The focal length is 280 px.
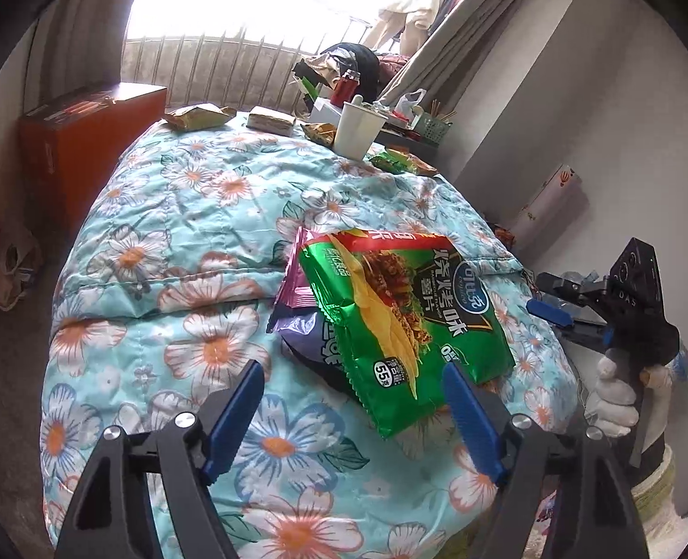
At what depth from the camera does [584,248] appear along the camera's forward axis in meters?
1.214

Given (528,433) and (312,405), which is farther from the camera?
(312,405)

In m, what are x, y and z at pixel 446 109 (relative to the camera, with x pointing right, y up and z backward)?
(0.574, 0.982, -1.304)

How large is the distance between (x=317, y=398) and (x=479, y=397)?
0.106 meters

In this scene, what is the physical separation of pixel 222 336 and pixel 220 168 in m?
0.200

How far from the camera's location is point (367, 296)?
0.183 metres

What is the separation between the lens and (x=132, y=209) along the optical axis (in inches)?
7.32

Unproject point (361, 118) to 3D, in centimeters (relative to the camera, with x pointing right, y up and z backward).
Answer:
(2.4, 23.8, -36.3)

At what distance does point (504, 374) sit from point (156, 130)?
54.2cm

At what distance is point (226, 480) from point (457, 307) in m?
0.227

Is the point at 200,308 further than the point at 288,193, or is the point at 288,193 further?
the point at 288,193

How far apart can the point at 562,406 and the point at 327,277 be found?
335 mm

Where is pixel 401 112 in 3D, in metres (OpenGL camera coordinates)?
(0.288, 0.857, -1.221)

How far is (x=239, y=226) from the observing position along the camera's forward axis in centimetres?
22.1

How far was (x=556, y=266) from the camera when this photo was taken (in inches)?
54.70

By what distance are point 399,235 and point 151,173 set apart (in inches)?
10.12

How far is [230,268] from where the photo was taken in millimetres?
195

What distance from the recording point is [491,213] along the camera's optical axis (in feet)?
5.642

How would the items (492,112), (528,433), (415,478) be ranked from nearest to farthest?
(528,433) < (415,478) < (492,112)

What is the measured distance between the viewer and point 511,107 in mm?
1024

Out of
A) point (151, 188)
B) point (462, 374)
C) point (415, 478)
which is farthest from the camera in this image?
point (151, 188)

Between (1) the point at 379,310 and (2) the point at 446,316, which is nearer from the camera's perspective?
(1) the point at 379,310

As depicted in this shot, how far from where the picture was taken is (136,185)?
0.204 m
